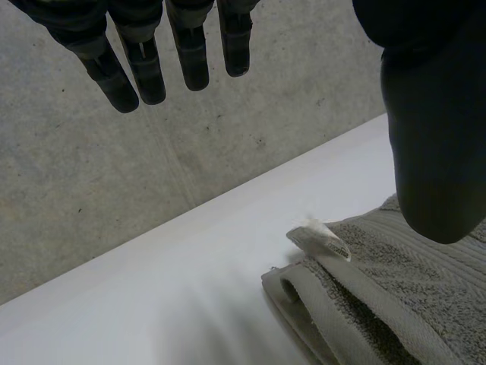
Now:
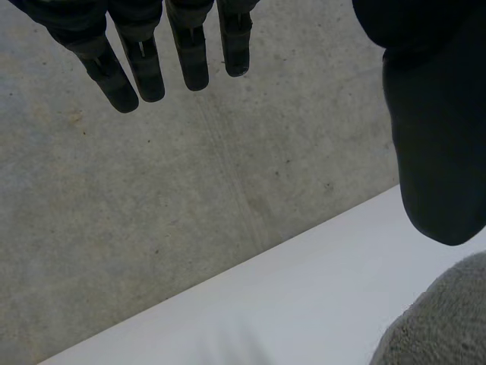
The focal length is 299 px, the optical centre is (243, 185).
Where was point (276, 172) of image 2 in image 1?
[207, 127]
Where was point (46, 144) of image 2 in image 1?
out of view
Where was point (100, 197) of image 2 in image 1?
[7, 152]
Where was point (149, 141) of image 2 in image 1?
[62, 90]
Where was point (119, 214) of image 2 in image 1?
[32, 171]
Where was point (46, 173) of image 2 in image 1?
out of view
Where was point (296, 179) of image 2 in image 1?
[228, 134]
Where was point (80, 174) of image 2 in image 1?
out of view
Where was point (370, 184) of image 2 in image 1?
[301, 140]
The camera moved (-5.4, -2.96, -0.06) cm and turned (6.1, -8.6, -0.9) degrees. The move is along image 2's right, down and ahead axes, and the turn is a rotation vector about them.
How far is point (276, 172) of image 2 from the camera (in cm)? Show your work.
Same point in image 1: (207, 127)
Lens distortion: small
With the camera's turn undone = (207, 127) rotated by (-6.1, 8.6, 0.9) degrees = (253, 160)
Parallax in x = 253 - 276 = -23 px
Pixels from centre = 253 - 243 = 10 px
Depth = (focal length · move right - pixels from centre · move ahead) / parallax = (299 · (-5.4) - 10 · (-0.06)) / (-23) = (-1614.6 - (-0.6)) / (-23) = -1614 / (-23) = 70.2 cm
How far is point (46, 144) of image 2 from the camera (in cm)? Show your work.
Same point in image 1: out of view, so can't triangulate
Depth by eye ≈ 56.4 cm
